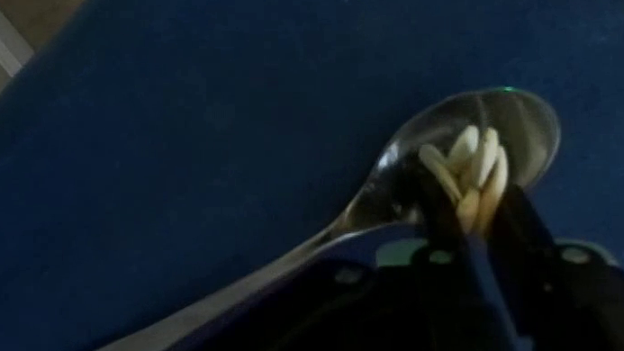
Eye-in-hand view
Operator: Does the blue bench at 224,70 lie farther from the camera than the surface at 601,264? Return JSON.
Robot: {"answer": true}
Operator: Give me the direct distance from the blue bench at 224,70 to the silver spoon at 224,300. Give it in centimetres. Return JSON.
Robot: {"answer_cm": 7}
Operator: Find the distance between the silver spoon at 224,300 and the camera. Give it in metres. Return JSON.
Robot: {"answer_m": 0.20}
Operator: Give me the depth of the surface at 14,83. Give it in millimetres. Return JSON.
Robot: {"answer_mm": 194}
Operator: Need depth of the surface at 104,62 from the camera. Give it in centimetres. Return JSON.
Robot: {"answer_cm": 19}
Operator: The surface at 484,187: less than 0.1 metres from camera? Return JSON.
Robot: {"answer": false}
